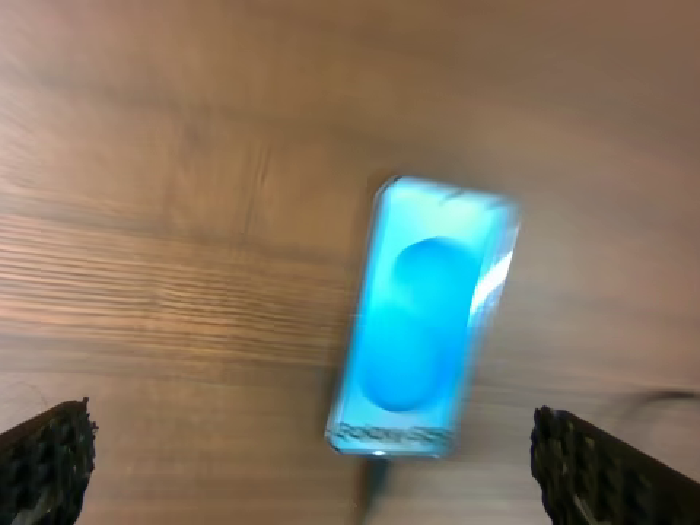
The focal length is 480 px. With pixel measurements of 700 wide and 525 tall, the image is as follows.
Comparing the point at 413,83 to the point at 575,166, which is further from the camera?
the point at 575,166

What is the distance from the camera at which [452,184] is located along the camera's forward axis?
24.2cm

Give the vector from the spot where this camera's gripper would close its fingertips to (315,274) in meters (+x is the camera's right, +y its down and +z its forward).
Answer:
(-0.010, -0.028, 0.134)

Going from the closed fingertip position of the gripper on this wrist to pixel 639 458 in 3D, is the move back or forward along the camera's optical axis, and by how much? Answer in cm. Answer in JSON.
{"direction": "back", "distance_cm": 2.0}

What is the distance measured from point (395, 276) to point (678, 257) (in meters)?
0.19

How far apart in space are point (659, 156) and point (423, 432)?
20.8cm

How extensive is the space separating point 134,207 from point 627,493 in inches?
7.52

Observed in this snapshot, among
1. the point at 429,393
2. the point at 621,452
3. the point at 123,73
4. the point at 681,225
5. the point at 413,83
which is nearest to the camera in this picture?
the point at 621,452

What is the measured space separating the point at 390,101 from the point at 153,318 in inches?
5.82

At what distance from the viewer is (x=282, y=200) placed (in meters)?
0.22

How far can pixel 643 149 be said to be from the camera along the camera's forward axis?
0.907 feet

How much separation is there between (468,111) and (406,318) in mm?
107

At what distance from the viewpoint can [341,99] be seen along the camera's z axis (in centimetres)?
21.5

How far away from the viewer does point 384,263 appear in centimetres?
23.2

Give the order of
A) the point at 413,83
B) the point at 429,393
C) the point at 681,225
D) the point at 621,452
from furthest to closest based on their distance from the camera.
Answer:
1. the point at 681,225
2. the point at 429,393
3. the point at 413,83
4. the point at 621,452

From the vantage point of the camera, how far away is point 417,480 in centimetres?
27.7

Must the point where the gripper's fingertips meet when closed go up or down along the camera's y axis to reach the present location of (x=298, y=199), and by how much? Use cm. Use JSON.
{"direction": "up", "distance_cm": 6.3}

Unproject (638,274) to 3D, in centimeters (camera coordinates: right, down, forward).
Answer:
(17.4, 0.8, 29.6)

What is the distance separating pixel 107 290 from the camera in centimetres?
20.0

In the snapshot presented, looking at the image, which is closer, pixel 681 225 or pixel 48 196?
pixel 48 196

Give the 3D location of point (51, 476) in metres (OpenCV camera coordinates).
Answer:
(-0.052, 0.037, 0.079)

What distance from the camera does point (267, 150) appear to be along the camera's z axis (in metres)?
0.21

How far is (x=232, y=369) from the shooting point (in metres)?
0.23

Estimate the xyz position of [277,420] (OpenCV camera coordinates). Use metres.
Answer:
(-0.037, 0.081, 0.239)

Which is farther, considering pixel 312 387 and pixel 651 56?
pixel 651 56

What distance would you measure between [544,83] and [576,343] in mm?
152

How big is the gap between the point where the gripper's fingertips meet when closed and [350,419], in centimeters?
15.9
